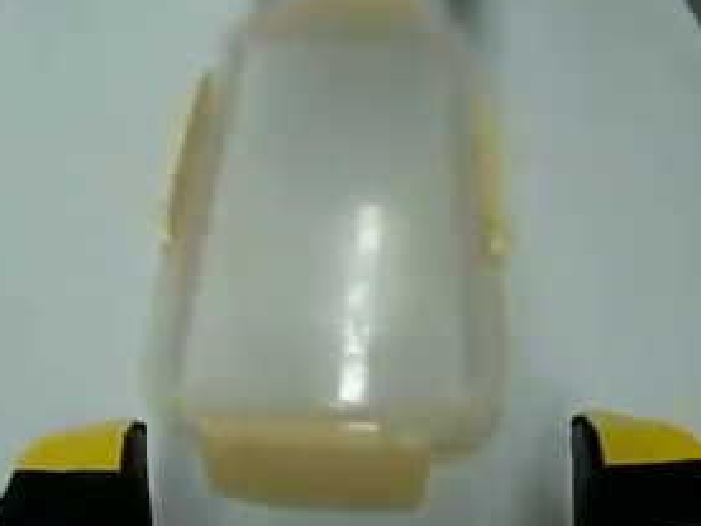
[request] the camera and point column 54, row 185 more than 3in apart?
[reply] Yep.
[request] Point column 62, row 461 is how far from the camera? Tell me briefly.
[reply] I'd estimate 3.5in.
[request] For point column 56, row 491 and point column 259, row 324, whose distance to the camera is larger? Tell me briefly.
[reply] Looks like point column 259, row 324.
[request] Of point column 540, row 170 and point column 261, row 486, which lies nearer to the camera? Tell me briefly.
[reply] Point column 261, row 486 is in front.
